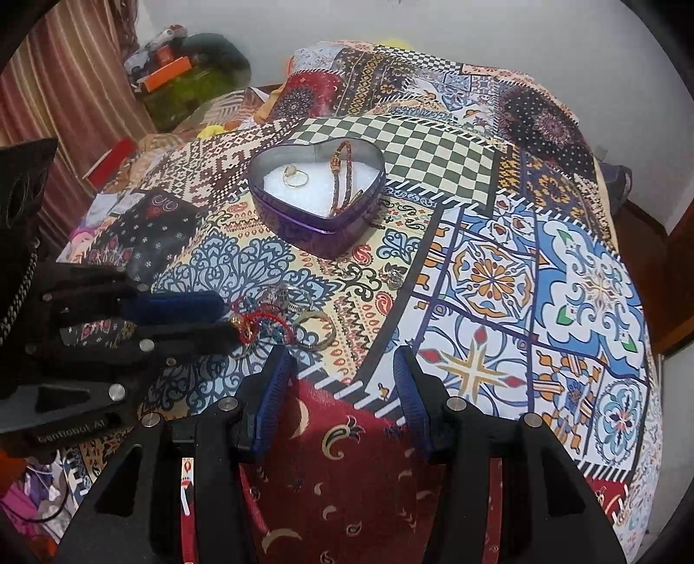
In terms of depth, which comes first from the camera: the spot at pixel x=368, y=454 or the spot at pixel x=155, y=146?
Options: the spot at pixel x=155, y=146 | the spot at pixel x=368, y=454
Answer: the spot at pixel x=368, y=454
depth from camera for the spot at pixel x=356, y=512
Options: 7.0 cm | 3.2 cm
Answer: 7.0 cm
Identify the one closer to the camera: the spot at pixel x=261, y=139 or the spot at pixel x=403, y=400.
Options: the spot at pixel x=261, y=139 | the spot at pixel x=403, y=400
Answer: the spot at pixel x=403, y=400
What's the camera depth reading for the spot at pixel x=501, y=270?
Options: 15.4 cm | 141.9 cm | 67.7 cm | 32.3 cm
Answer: 15.4 cm
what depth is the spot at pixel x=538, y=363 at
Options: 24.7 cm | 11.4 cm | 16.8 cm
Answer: 11.4 cm
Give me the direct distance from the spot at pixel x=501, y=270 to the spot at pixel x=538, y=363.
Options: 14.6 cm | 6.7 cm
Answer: 6.7 cm
